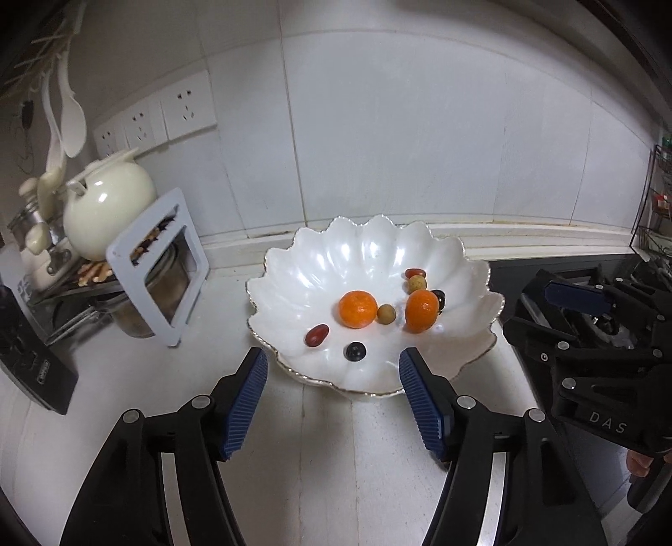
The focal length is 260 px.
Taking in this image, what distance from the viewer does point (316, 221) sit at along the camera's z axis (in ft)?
1.340

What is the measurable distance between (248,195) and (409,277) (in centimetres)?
27.4

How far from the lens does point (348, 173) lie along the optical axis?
0.357m

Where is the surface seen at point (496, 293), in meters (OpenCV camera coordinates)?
(0.178, 0.009, 0.240)

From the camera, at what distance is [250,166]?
341mm

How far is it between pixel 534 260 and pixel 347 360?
39.8 cm

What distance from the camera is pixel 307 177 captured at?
14.19 inches

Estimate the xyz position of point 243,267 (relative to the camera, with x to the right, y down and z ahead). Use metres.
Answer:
(-0.156, -0.030, 0.433)

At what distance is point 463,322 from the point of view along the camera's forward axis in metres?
0.272

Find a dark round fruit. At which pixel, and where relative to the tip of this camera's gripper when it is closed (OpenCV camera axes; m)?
[355, 350], offset (0.024, 0.034, 0.133)

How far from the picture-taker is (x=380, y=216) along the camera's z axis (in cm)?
38.2

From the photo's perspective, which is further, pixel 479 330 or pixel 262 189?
pixel 262 189

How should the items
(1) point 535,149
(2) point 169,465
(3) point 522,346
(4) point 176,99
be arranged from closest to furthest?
(3) point 522,346 < (2) point 169,465 < (4) point 176,99 < (1) point 535,149

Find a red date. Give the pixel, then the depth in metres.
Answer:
(316, 335), 0.281 metres

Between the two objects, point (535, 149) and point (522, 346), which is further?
point (535, 149)

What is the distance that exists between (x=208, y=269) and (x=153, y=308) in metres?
0.168

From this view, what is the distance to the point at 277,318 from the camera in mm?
282

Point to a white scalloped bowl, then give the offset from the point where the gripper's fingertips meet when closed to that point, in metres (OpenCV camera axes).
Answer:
(370, 252), offset (0.056, -0.084, 0.252)

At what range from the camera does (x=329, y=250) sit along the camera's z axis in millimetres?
372

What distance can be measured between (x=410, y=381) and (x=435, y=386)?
0.71 inches

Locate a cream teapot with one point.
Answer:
(107, 206)
